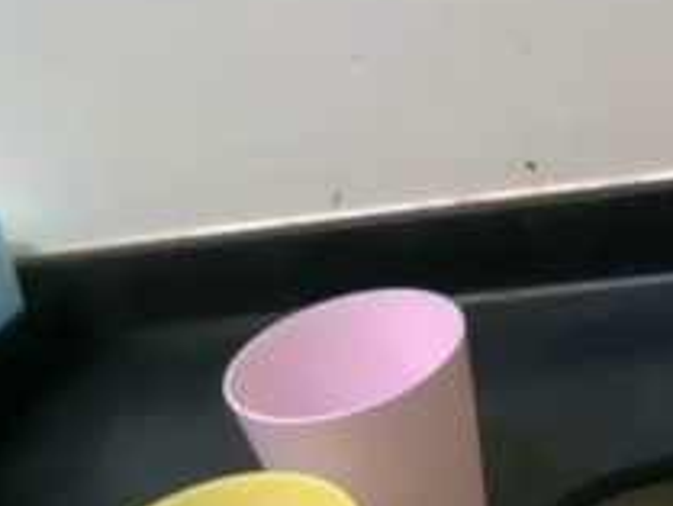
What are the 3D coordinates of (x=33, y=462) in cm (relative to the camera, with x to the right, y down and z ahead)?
(-13.0, 9.3, 50.1)

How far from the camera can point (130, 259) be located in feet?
1.890

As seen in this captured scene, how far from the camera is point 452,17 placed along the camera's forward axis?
48.2 cm

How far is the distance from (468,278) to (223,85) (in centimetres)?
15.0

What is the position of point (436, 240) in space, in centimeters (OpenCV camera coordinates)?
(5.0, -0.6, 51.7)

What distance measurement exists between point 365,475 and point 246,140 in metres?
0.260

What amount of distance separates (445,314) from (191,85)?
0.237 metres

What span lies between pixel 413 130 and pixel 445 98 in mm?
23

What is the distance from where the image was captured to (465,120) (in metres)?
0.500

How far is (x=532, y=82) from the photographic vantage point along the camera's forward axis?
1.582 feet

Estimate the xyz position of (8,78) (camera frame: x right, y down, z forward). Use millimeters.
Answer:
(-157, -85, 565)

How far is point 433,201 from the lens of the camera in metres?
0.522

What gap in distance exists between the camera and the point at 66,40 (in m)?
0.547

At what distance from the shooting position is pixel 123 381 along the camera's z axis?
21.54 inches

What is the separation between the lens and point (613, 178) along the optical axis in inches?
19.25

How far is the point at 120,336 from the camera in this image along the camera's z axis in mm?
594
